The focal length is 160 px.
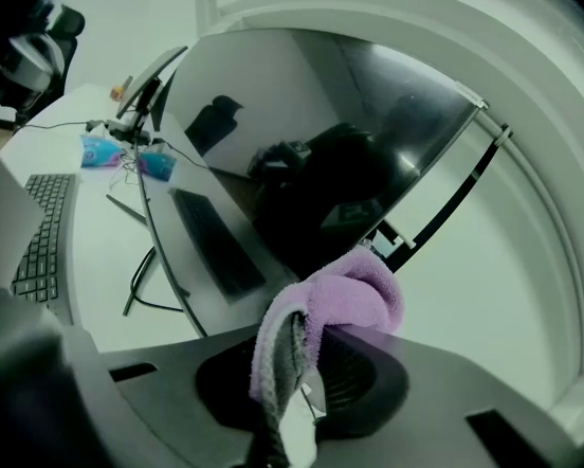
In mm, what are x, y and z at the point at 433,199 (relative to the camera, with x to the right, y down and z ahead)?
(458, -118, 409)

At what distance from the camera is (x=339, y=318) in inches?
3.59

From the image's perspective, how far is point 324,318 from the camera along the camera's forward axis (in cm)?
8.8

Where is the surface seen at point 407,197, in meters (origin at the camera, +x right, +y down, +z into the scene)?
(0.378, -0.124, 0.447)

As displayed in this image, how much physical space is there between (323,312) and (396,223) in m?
0.495

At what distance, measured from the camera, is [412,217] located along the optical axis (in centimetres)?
43.9

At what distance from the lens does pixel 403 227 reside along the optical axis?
0.449m

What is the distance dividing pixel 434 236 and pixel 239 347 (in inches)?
23.18

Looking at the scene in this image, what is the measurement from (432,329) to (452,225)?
36.1 centimetres

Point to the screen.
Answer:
(313, 146)

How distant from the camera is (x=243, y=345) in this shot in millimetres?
66

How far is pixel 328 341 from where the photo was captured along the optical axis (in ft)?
0.265

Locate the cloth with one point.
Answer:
(332, 295)

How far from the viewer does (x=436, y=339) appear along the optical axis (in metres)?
0.364

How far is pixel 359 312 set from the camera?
95 mm
